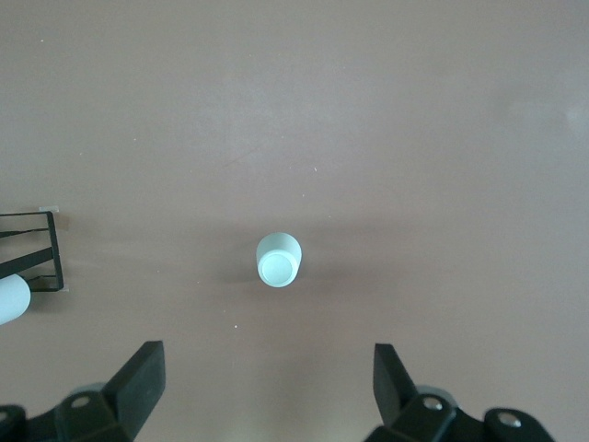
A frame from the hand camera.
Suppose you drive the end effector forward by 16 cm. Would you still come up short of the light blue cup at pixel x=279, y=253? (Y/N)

Y

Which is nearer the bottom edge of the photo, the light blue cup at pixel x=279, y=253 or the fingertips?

the fingertips

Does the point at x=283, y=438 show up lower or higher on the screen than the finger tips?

lower

